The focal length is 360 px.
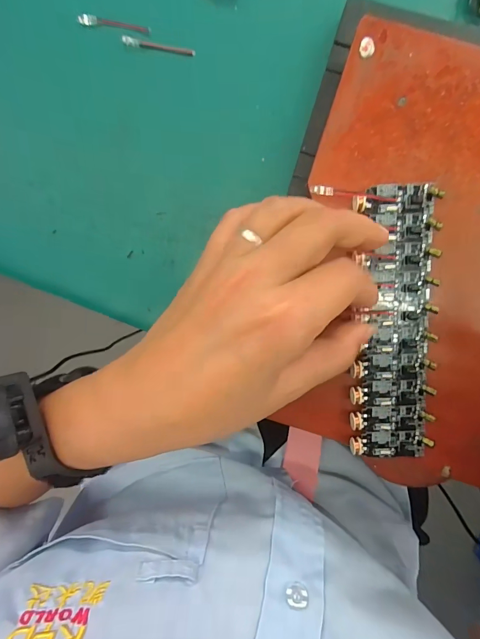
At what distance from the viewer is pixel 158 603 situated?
0.553 feet

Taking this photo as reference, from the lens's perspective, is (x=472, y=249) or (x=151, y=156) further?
(x=151, y=156)

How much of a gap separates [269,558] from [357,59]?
0.275 m

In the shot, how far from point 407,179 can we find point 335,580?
0.735ft

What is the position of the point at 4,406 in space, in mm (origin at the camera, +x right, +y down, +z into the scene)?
(-109, 40, 164)

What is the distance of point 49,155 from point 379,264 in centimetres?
23.6

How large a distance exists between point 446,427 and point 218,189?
21.2cm

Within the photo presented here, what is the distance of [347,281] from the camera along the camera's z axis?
0.501 feet

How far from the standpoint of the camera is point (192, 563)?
18.4 centimetres

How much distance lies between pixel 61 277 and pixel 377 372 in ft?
0.736

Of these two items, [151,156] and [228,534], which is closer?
[228,534]

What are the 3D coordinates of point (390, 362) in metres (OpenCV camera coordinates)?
(0.088, 0.025, 0.211)

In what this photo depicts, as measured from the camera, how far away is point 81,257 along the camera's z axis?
0.258 m

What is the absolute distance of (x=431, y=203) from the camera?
19.6 cm

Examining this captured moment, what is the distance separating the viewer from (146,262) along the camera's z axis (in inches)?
10.03

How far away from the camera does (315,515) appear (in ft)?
0.763

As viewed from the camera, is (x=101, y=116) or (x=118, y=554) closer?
(x=118, y=554)

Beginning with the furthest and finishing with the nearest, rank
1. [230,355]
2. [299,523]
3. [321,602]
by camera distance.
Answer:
[299,523] > [321,602] > [230,355]

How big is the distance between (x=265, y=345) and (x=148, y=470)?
23.3 centimetres

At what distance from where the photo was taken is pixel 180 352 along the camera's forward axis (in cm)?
15.2

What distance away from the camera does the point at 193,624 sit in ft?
0.552

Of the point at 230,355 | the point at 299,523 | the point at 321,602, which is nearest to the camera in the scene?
the point at 230,355

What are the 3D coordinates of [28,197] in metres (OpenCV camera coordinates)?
(-0.154, -0.089, 0.258)
